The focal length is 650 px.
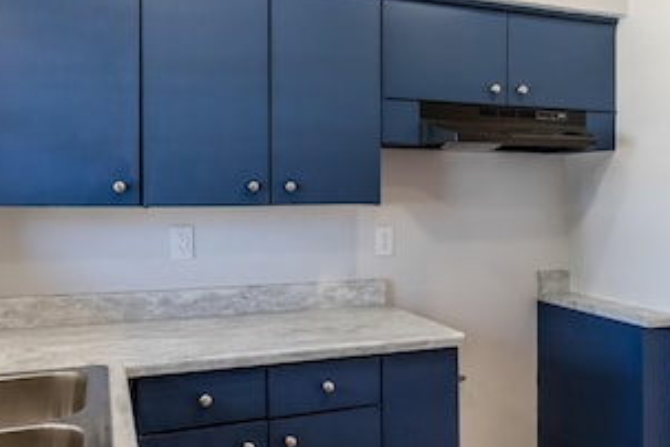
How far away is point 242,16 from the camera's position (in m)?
2.14

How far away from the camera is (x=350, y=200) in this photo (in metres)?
2.30

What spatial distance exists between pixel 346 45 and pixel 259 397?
1205 mm

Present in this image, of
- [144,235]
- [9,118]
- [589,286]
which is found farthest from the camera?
[589,286]

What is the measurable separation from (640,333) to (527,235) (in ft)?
2.17

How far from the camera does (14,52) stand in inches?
76.0

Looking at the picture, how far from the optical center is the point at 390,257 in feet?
8.80

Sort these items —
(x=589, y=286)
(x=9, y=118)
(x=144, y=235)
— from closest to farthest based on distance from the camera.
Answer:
(x=9, y=118) < (x=144, y=235) < (x=589, y=286)

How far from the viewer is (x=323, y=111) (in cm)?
225

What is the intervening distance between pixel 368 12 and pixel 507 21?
60cm

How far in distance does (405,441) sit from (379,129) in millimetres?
1052

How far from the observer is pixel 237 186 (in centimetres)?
216

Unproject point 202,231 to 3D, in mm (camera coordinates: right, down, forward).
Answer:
(-481, 22, 2412)

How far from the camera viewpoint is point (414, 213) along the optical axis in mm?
2718

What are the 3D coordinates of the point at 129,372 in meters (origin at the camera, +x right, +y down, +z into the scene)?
(-0.54, 0.39, 1.78)

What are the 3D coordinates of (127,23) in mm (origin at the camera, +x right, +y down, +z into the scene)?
(-648, -631, 2026)

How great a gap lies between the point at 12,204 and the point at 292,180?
0.85 meters

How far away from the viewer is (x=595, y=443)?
2.66 metres

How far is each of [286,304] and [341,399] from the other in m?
0.56

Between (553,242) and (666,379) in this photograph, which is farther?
(553,242)

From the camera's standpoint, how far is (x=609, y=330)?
8.41ft

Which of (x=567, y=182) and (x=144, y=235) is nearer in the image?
(x=144, y=235)

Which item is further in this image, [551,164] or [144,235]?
[551,164]
